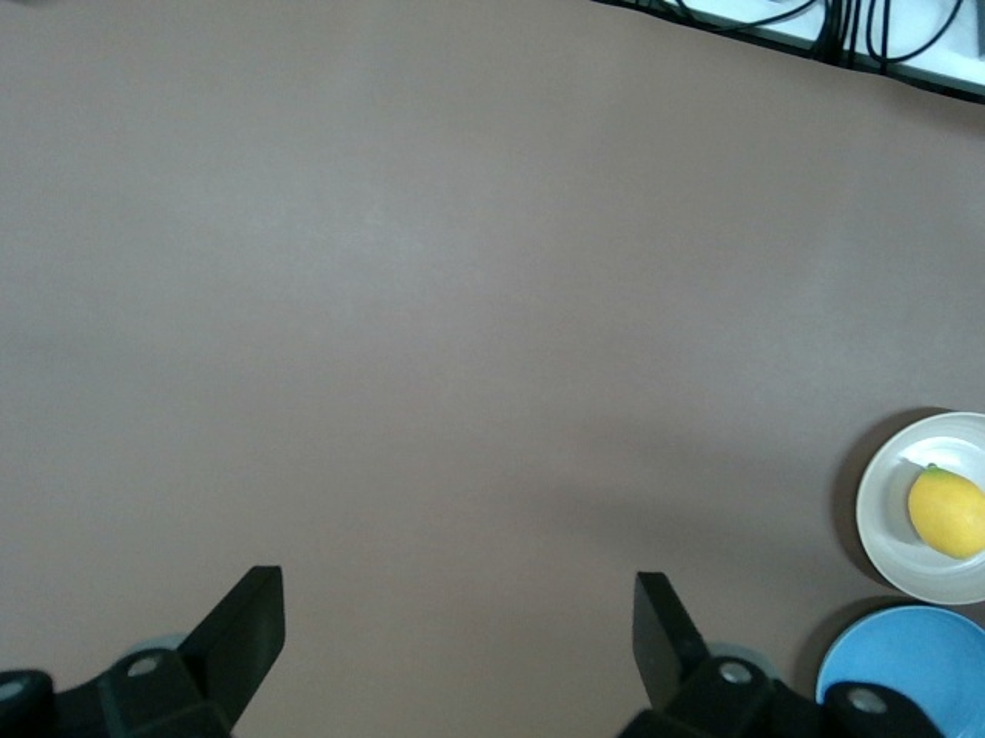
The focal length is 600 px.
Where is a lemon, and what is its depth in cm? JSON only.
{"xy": [945, 500], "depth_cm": 55.8}
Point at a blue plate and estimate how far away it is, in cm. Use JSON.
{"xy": [914, 649], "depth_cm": 62.2}
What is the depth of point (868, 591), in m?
0.63
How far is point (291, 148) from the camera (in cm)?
61.4
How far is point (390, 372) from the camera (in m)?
0.63
